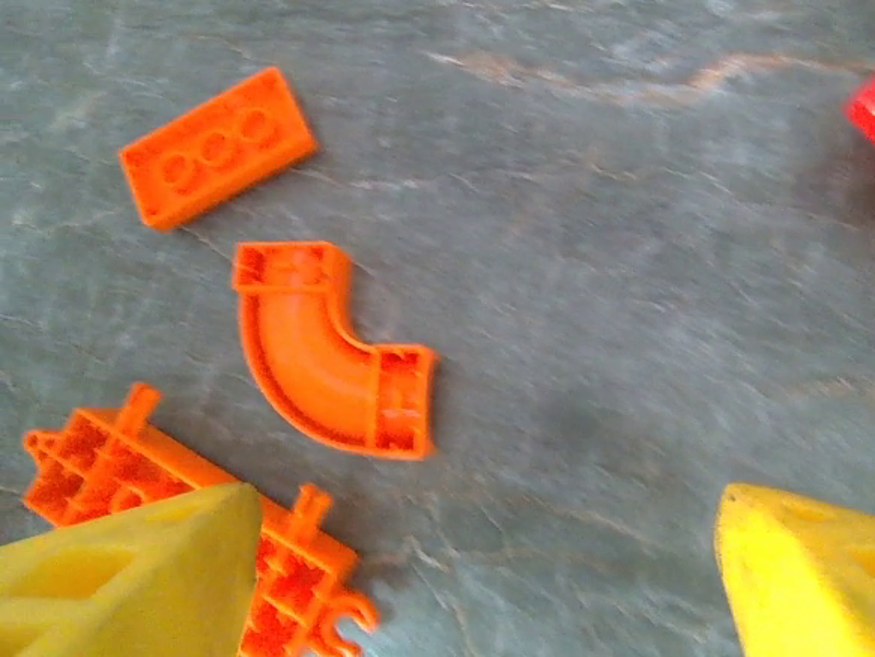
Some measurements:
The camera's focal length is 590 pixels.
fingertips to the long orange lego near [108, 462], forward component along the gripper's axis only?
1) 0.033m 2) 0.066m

2

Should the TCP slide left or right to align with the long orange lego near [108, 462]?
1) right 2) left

2

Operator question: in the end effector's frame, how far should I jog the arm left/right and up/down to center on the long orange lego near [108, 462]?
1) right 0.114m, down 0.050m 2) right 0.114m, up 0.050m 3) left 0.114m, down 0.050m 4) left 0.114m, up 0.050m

3

